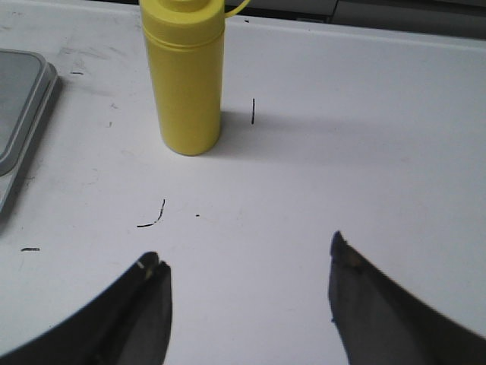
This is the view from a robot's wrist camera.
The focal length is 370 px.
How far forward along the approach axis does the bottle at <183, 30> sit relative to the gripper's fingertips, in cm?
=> 18.0 cm
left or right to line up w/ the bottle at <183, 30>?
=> left
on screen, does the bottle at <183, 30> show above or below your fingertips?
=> above
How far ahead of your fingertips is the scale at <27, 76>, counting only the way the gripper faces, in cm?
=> 29.3 cm
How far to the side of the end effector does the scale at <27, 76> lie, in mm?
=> left: 221 mm
